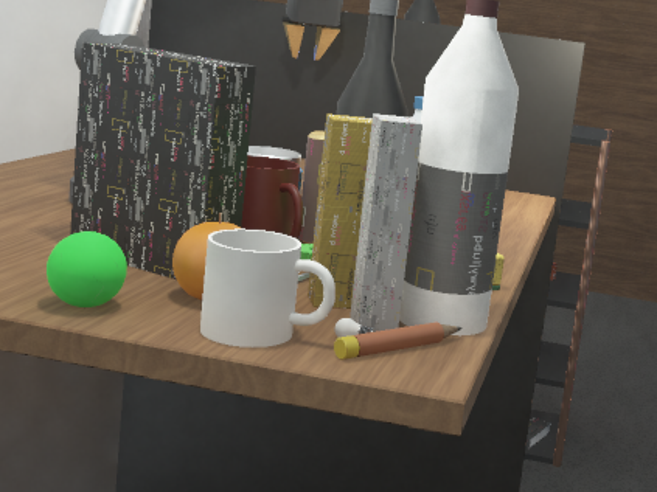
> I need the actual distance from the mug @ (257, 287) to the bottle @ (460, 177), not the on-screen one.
8in
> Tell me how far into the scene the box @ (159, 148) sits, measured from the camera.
41in
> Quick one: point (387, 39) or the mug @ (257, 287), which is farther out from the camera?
point (387, 39)
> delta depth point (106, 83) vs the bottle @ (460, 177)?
6in
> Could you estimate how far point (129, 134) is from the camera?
41in
